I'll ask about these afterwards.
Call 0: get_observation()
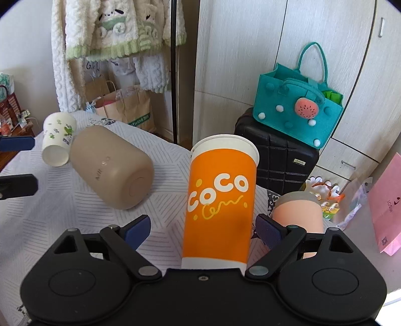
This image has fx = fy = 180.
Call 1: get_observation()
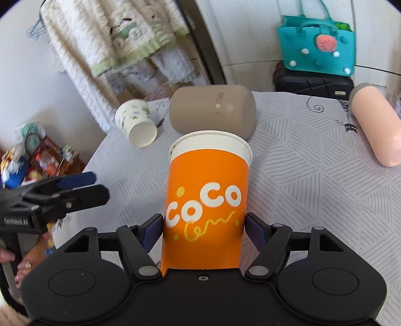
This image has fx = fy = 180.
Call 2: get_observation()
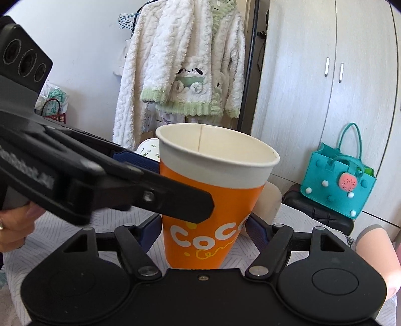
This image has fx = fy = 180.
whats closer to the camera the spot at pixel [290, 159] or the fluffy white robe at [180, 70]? The fluffy white robe at [180, 70]
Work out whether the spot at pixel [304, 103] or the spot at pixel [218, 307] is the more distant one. The spot at pixel [304, 103]
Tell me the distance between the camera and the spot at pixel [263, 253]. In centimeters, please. Approximately 6.8 cm
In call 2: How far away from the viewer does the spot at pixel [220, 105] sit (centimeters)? Approximately 79.5 cm
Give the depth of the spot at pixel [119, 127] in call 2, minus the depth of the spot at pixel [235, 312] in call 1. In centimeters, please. 82.4 cm
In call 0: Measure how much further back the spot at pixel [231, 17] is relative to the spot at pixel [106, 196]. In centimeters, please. Approximately 36.6 cm
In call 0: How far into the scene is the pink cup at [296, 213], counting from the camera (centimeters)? Approximately 17.3 cm
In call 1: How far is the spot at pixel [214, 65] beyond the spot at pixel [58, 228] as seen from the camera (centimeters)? Approximately 82.3 cm
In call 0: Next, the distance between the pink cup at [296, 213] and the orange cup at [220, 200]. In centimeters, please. Approximately 8.5 cm
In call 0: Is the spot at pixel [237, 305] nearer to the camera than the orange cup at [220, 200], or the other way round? The spot at pixel [237, 305]
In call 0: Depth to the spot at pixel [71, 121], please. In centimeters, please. Approximately 27.2 cm
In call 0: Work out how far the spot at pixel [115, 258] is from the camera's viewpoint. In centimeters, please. Approximately 6.4 cm
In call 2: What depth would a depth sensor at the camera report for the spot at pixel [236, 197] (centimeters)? Approximately 10.8 cm
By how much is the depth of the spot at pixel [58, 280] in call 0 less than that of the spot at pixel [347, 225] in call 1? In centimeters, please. 10.4 cm
